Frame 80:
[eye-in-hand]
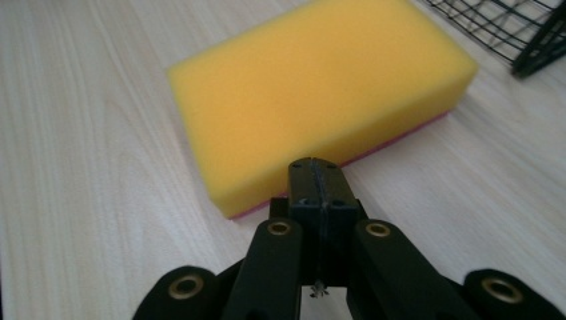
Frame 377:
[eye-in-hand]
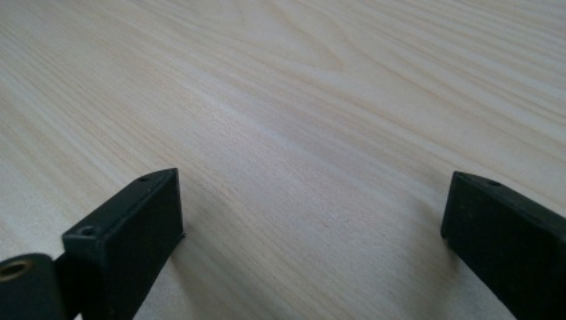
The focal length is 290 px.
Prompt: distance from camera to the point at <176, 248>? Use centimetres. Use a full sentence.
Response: From where the picture was taken, the point at <176, 248> is about 9.8 centimetres away.

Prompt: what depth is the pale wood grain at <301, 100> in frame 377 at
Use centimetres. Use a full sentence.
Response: Looking through the camera, the pale wood grain at <301, 100> in frame 377 is about 12.6 centimetres away.

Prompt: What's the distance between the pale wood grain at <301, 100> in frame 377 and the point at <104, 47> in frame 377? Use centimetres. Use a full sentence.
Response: Taking depth into account, the pale wood grain at <301, 100> in frame 377 and the point at <104, 47> in frame 377 are 10.2 centimetres apart.

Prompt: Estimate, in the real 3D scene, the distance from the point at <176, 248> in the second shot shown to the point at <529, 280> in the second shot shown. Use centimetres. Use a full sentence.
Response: As the crow flies, the point at <176, 248> in the second shot shown to the point at <529, 280> in the second shot shown is 9.6 centimetres.

